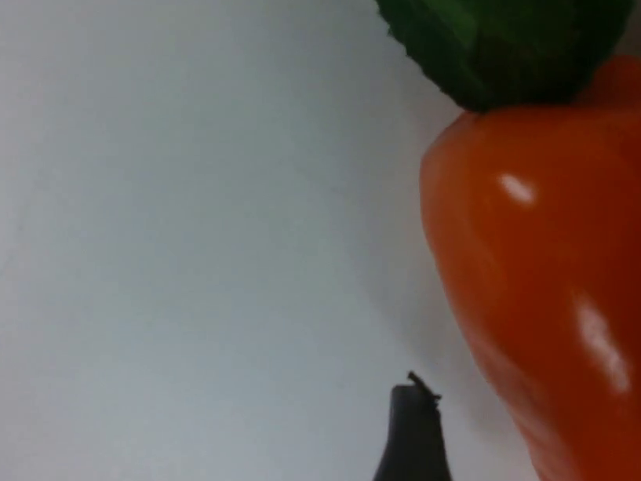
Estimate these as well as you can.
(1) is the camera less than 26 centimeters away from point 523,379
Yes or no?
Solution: yes
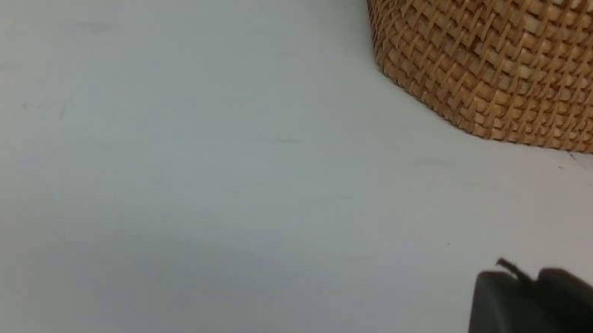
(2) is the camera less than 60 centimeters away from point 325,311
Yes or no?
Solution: yes
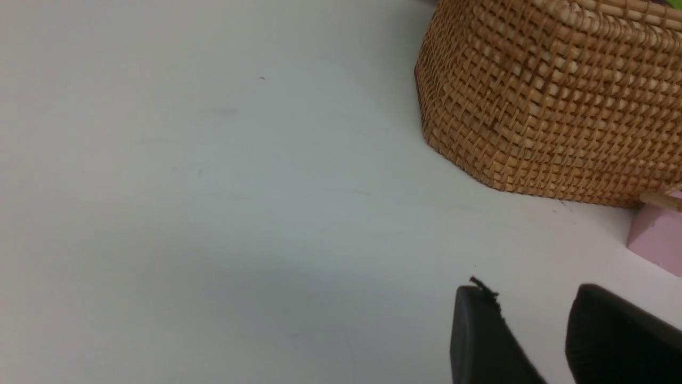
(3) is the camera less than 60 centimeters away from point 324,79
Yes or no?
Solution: yes
